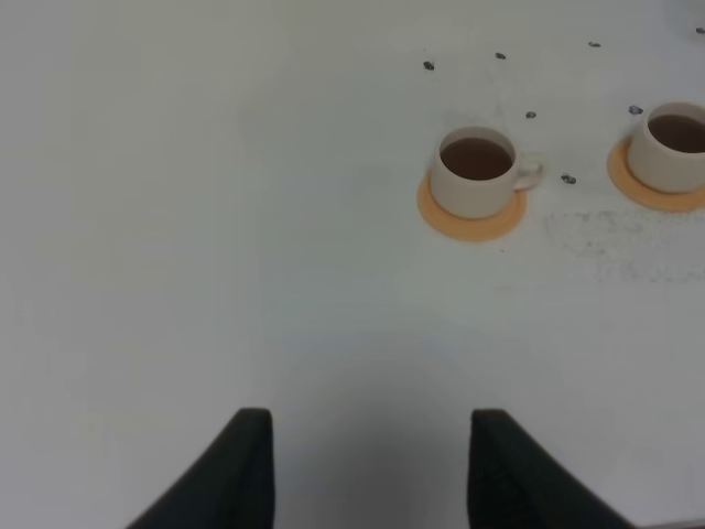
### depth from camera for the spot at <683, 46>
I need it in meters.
Around 0.543 m.

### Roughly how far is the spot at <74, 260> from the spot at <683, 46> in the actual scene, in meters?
Around 0.491 m.

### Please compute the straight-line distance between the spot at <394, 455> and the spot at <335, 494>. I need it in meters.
Around 0.040 m.

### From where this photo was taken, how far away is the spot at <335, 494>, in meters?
Around 0.376 m.

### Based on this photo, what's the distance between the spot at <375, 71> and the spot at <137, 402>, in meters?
Around 0.309 m.

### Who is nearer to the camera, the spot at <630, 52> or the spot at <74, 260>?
The spot at <74, 260>.

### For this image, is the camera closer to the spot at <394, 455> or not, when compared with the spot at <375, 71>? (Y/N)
Y.

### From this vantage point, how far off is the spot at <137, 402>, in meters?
Around 0.396 m.

